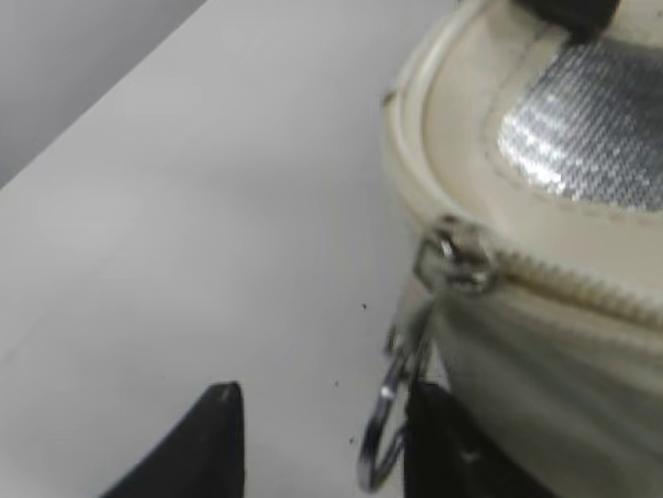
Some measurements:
Prompt: Are the camera and the silver slider at (x=458, y=254) separated by more than 20 cm? Return a boolean.
Response: false

Prompt: Please compute the straight-line distance between the silver slider at (x=458, y=254) and pixel (x=8, y=73). Roughly is fine.
Response: Just about 38 cm.

Prompt: Now find how far the zipper track at (x=605, y=294) is from pixel (x=74, y=24). Roughly is fine.
Response: approx 42 cm

Prompt: Range to the zipper track at (x=605, y=294)? Roughly is fine.
Response: Roughly 8 cm from the viewpoint.

Prompt: what is distance between pixel (x=310, y=243) and pixel (x=495, y=87)
Roughly is fine.
Response: Approximately 18 cm.

